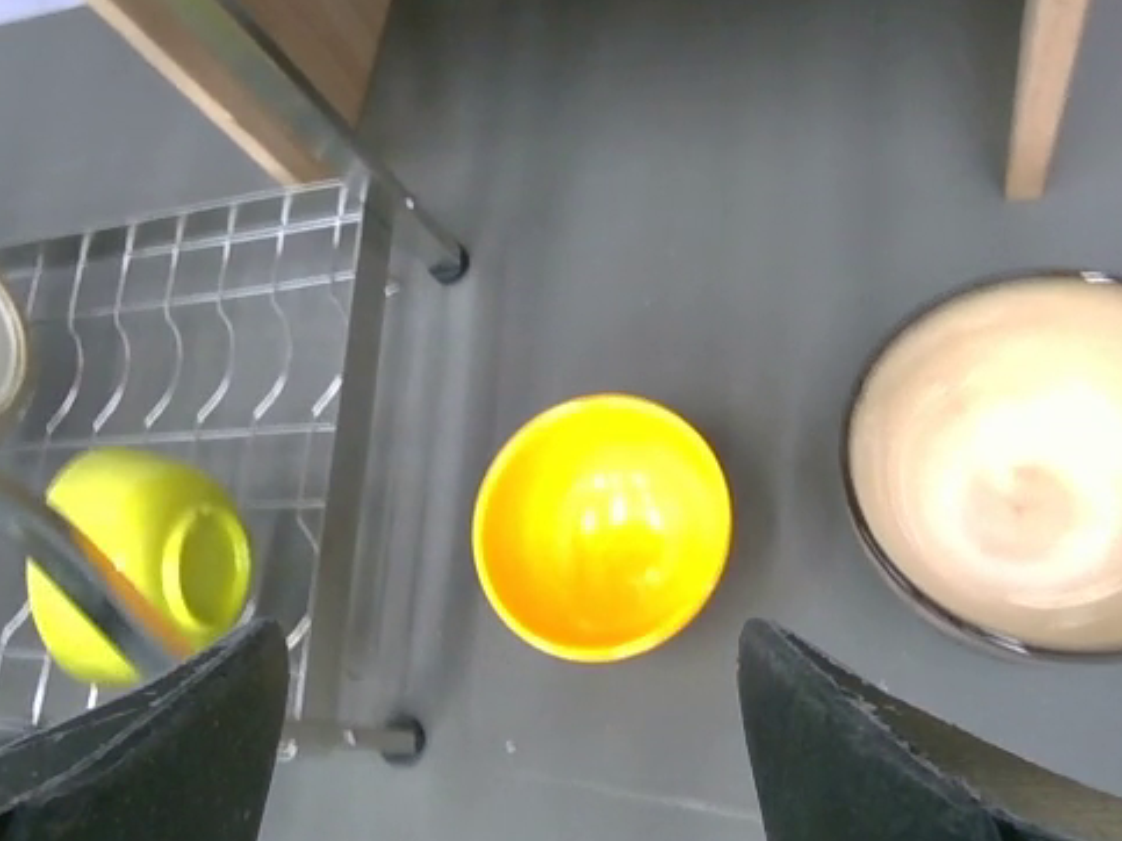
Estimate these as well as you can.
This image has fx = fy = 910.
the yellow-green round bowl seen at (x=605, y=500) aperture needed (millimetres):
110
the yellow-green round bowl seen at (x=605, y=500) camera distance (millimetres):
412
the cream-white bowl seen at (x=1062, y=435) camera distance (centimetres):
32
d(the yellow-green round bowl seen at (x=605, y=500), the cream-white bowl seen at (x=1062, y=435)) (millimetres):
182
